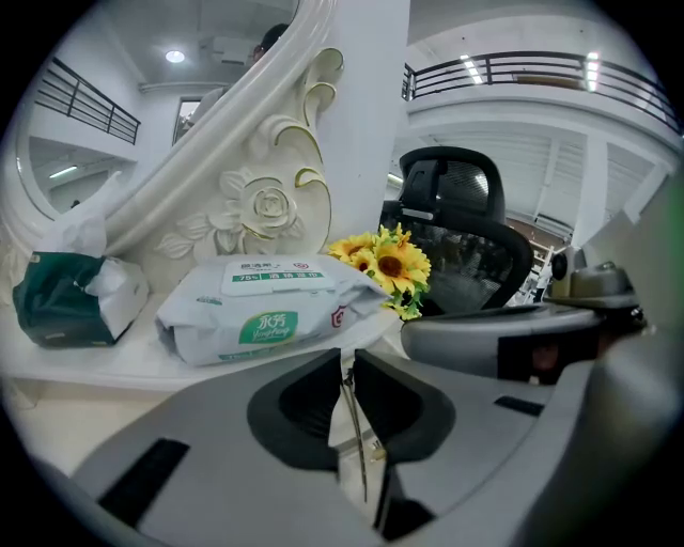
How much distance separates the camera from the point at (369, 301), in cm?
Approximately 15.5 centimetres.

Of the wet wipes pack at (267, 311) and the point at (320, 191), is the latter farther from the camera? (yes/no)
Yes.

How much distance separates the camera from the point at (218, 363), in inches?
Approximately 3.3 inches.

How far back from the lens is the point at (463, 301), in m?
Approximately 0.347 metres.

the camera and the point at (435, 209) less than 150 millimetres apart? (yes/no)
No.

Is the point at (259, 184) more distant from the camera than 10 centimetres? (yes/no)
Yes.

